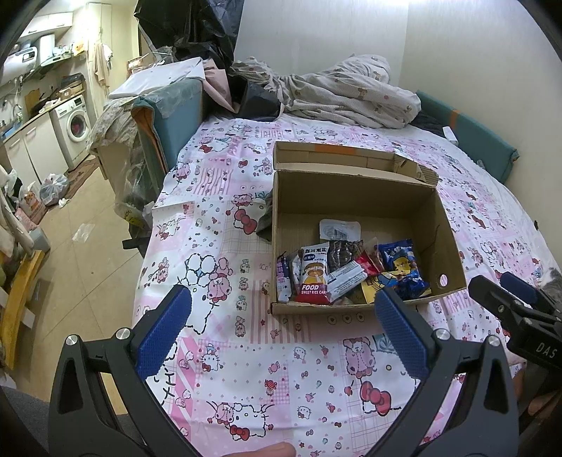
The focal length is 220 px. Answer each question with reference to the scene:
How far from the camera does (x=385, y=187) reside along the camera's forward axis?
31.3cm

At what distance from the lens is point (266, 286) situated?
313 millimetres

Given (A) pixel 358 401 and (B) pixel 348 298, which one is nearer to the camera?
(A) pixel 358 401

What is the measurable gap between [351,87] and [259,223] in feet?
2.902

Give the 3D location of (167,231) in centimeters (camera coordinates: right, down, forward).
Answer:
(-23.2, 1.2, 39.4)

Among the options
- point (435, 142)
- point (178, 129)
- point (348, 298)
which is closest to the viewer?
point (348, 298)

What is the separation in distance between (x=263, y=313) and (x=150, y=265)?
227 millimetres

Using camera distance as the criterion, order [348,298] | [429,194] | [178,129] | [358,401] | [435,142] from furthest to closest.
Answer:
[435,142], [178,129], [429,194], [348,298], [358,401]

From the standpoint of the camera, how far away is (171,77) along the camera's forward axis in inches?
24.47

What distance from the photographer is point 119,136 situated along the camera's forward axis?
21.52 inches

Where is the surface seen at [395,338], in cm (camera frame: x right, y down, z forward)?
(5.0, 5.0, 7.7)

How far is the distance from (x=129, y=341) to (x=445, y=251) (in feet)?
1.271

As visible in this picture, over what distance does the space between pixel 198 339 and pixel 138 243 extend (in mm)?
512

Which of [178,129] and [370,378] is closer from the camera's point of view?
[370,378]

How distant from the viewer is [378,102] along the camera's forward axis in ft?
2.804

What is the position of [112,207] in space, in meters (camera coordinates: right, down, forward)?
(-1.107, -0.113, 1.086)

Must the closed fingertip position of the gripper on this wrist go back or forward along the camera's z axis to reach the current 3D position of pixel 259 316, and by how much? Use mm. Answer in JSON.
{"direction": "forward", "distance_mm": 148}

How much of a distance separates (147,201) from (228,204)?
0.367m

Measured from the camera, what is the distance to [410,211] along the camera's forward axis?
36.2 cm

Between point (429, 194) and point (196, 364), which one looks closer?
point (196, 364)

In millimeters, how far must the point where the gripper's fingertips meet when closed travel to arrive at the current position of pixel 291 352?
174

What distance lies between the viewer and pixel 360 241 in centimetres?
34.1

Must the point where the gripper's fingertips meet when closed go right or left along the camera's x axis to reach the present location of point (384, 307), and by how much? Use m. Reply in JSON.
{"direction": "right", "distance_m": 0.050}

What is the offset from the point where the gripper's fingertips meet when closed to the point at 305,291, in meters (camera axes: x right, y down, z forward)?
(0.029, 0.048, 0.131)

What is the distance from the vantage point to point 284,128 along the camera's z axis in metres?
0.802

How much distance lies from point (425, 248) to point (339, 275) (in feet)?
0.618

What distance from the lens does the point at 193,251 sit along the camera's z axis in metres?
0.348
